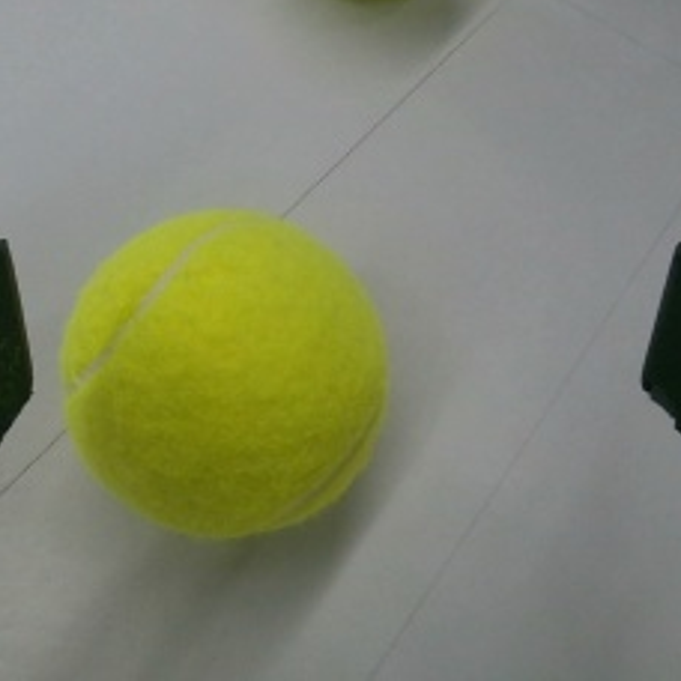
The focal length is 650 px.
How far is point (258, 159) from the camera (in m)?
0.201
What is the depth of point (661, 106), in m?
0.226
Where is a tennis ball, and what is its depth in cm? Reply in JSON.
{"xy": [228, 356], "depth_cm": 10.5}
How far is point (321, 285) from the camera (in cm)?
11.7
